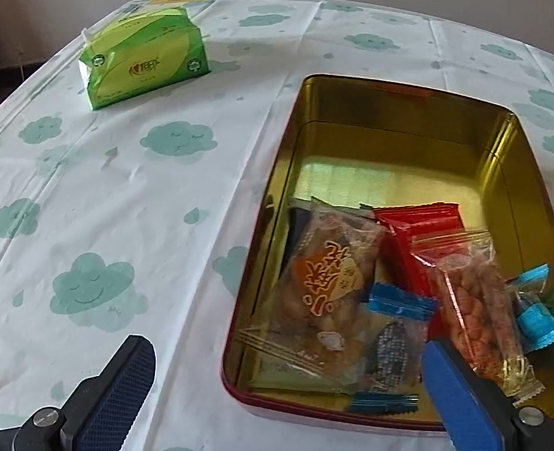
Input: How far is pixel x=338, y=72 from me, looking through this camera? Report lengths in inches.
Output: 14.2 inches from the camera.
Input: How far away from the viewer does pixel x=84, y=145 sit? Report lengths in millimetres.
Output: Maybe 313 millimetres.
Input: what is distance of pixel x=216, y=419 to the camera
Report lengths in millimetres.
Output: Approximately 174 millimetres.
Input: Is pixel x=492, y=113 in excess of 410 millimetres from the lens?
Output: no
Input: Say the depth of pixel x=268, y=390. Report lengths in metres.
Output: It's 0.174 metres away.
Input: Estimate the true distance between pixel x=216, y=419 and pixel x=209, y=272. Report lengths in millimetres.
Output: roughly 91 millimetres
